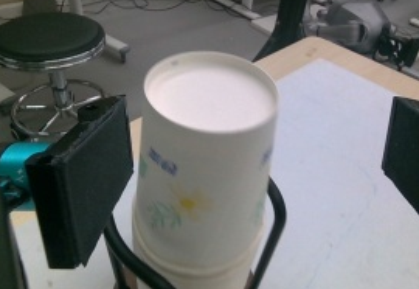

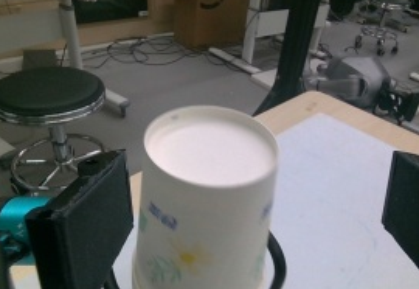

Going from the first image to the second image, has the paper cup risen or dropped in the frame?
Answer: dropped
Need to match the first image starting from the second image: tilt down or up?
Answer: down
